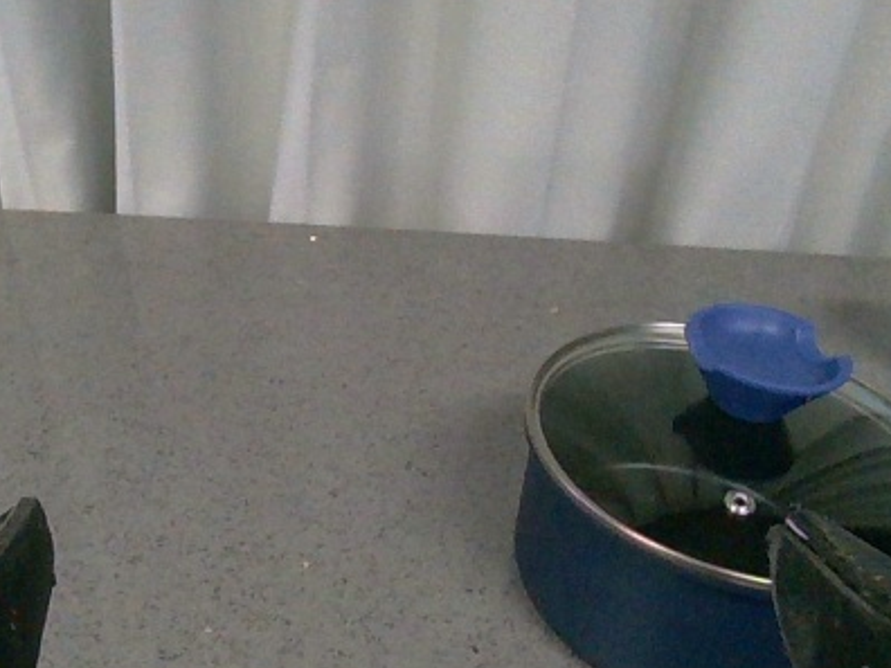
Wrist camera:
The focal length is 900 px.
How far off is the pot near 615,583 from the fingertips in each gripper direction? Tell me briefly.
The pot near 615,583 is 10.3 centimetres right, 17.6 centimetres down and 17.1 centimetres forward.
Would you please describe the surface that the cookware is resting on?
It is resting on a grey, speckled, flat surface like a countertop.
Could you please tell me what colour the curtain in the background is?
The curtain is white or pale grey.
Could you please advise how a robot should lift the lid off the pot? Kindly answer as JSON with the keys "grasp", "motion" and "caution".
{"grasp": "Close the gripper gently but firmly on the raised handle of the lid", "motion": "Lift slowly straight up, keeping the lid level", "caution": "The lid looks like glass, so avoid knocking or dropping it"}
